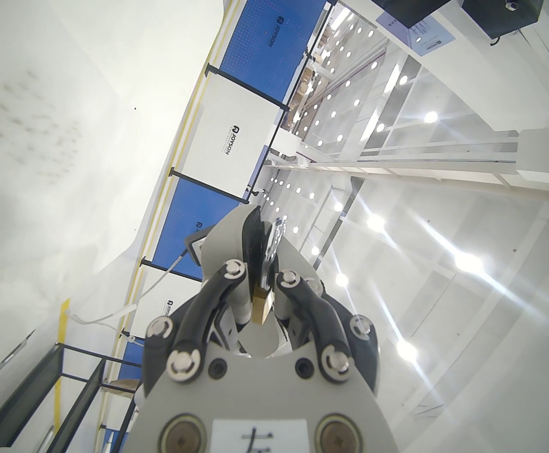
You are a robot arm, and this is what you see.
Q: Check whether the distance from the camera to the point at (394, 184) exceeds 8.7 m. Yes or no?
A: no
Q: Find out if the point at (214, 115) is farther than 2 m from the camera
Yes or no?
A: yes
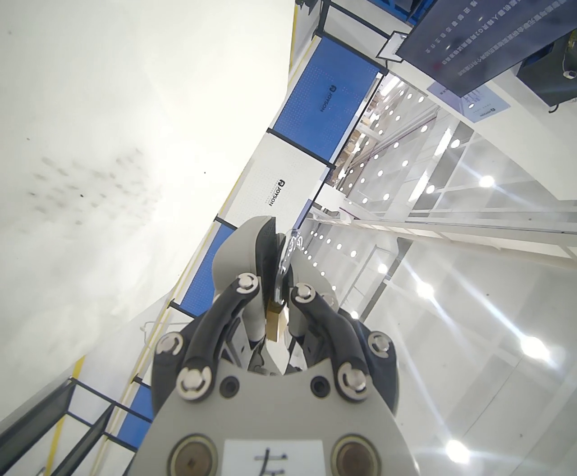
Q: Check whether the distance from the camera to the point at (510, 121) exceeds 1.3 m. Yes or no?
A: yes
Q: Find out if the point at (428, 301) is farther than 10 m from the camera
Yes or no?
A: no
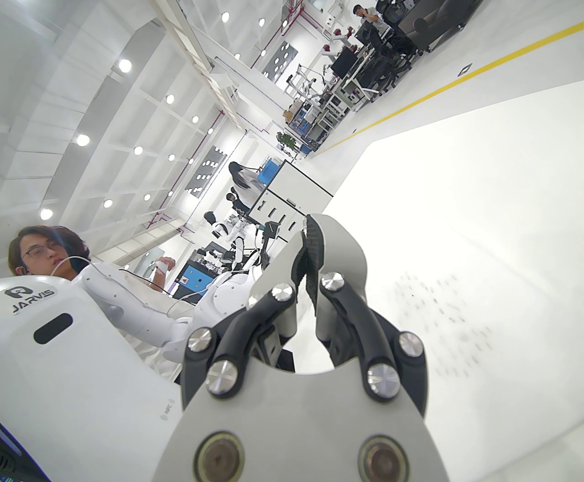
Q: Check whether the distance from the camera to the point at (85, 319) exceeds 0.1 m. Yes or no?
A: yes
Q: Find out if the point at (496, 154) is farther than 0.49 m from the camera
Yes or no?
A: no
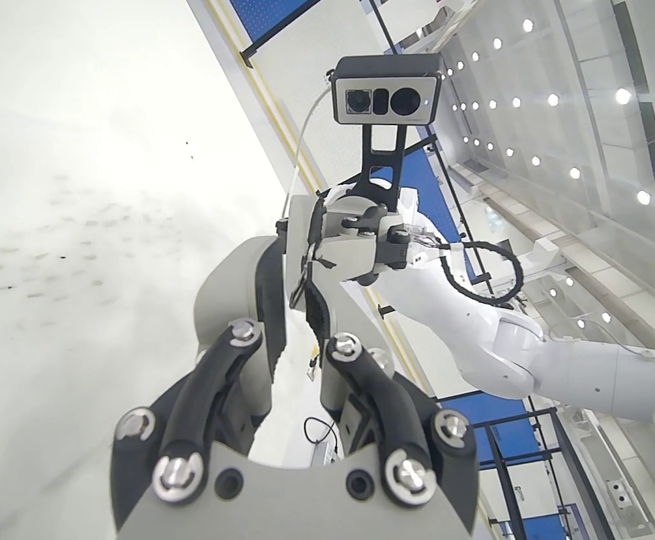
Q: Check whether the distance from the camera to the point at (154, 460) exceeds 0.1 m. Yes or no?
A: no
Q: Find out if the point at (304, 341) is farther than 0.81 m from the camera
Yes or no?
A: no
